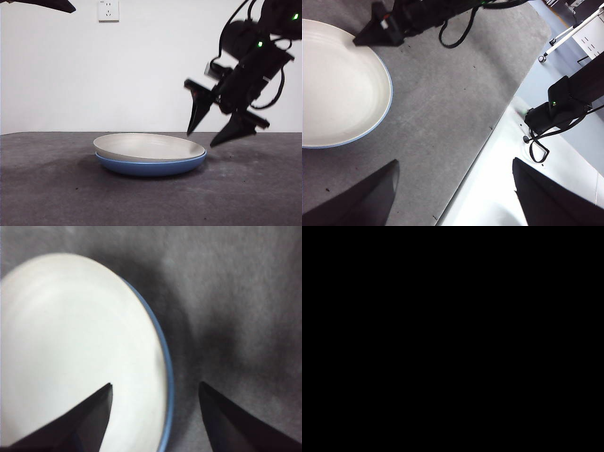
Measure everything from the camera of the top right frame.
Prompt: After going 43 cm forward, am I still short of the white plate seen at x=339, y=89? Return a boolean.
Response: false

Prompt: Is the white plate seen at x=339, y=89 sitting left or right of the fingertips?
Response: left

